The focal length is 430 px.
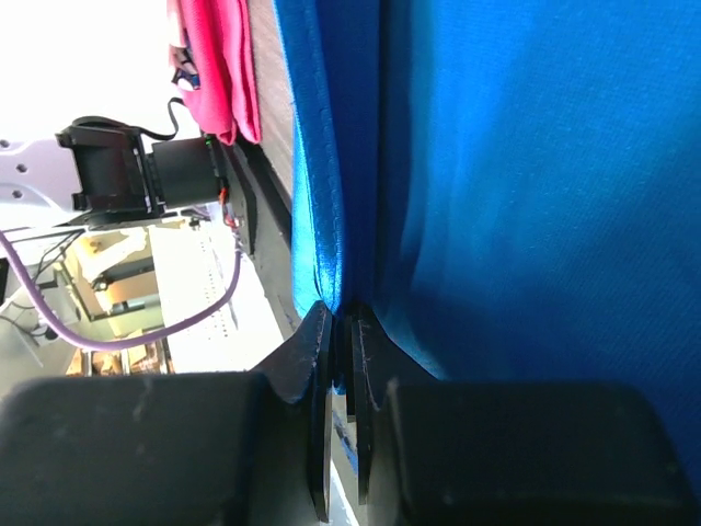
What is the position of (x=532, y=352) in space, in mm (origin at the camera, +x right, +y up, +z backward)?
(38, -19, -90)

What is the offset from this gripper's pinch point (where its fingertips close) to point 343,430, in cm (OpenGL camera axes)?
(-0.2, -7.9, -10.0)

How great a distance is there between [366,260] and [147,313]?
24.610 feet

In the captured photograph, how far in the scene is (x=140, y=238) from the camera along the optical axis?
1263 mm

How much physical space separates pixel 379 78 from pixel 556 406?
0.351ft

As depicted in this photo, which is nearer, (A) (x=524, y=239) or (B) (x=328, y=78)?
(A) (x=524, y=239)

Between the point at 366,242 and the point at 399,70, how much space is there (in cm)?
4.8

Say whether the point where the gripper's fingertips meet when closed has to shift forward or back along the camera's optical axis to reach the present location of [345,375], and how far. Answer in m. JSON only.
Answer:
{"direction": "back", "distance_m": 0.028}

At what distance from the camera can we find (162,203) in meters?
0.39

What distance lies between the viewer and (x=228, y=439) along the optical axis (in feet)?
0.12

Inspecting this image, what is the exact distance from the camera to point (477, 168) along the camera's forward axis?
9.2 cm

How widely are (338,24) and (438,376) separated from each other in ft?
0.33

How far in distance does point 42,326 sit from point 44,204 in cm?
69.3

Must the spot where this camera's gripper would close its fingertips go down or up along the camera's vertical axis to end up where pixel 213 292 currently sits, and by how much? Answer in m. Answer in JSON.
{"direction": "down", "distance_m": 0.036}

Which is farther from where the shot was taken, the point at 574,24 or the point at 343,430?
the point at 343,430

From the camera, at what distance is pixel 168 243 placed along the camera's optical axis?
2.735 ft

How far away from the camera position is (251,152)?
13.93 inches

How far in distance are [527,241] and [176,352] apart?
0.69m

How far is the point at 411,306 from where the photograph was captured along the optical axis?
13.5 cm

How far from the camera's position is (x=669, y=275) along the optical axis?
0.199 feet

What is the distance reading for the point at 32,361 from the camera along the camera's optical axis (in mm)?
826

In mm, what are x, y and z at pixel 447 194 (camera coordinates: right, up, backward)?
(23, 17, -105)

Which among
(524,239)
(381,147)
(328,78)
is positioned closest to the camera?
(524,239)

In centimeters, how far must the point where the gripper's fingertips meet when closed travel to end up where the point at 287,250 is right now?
13.9

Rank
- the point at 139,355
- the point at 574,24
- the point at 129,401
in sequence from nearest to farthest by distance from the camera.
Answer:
the point at 129,401, the point at 574,24, the point at 139,355

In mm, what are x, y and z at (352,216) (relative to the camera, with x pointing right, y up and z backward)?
(0, 13, -122)

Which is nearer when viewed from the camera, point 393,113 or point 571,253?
point 571,253
